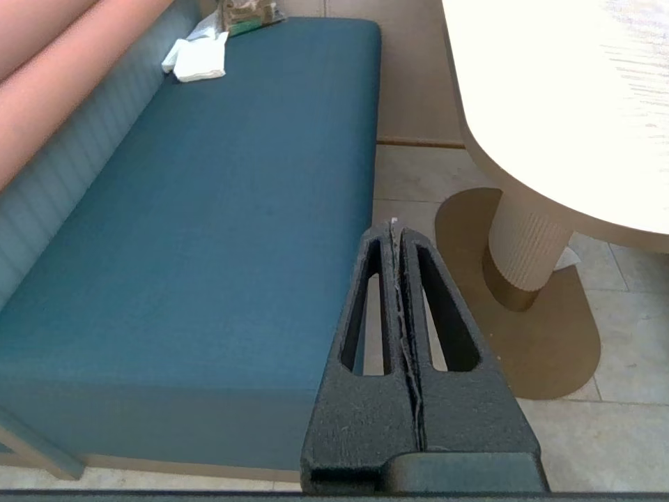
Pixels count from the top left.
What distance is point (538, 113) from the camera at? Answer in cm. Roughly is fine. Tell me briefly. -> Looks like 45 cm.
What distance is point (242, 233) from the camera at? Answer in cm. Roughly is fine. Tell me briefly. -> Looks like 76 cm.
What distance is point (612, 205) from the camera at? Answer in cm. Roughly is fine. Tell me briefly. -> Looks like 36 cm.
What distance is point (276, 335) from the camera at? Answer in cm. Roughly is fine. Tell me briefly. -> Looks like 63 cm.
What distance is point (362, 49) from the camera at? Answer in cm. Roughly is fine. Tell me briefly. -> Looks like 120 cm.
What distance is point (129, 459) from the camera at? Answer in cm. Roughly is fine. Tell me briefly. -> Looks like 85 cm.
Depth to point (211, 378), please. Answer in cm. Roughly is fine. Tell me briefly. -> Around 59 cm.
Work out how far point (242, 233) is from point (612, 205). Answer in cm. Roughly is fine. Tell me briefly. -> About 55 cm apart.
